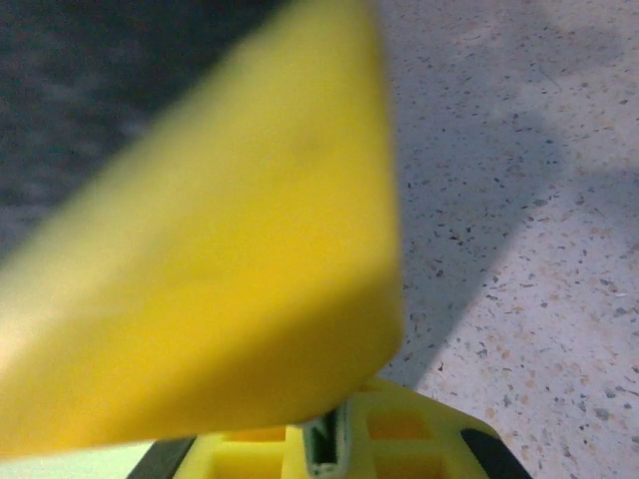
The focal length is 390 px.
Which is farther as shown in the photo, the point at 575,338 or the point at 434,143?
the point at 434,143

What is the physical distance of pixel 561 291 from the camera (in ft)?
0.46

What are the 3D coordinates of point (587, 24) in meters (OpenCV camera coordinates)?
(0.158, -0.130, 0.230)

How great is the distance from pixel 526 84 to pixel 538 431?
18.1 cm

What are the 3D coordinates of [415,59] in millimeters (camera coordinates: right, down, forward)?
(64, -125, 264)

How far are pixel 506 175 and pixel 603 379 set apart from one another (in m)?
0.10

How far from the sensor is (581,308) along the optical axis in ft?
0.44

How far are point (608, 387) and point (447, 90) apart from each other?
178mm

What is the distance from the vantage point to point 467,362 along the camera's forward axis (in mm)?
136

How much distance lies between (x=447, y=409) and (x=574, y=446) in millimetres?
74

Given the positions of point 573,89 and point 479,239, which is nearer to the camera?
point 479,239

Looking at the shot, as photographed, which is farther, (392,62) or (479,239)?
(392,62)

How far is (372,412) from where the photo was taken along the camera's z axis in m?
0.07

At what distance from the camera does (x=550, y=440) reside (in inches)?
4.56

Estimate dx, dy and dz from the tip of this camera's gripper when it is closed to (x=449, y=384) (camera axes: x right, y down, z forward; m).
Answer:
(0.043, 0.014, 0.041)

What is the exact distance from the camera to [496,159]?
18.9 cm

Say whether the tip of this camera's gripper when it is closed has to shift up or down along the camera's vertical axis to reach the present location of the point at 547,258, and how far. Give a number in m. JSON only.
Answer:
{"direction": "up", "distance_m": 0.029}

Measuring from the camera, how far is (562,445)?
0.375 ft

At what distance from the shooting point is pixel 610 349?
0.12 m

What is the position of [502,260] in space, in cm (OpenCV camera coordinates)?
(7.3, 0.7, 15.5)

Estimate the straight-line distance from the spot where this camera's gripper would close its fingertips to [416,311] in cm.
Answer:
7.1

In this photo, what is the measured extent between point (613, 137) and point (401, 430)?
177 millimetres

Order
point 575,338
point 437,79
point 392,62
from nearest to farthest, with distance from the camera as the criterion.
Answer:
point 575,338 < point 437,79 < point 392,62

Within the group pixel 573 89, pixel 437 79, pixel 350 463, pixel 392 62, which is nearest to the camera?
pixel 350 463

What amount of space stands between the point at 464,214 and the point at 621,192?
61 mm

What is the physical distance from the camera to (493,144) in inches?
7.67

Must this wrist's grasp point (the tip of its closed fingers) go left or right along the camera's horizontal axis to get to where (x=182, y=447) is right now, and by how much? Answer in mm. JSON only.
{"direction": "left", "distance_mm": 22}
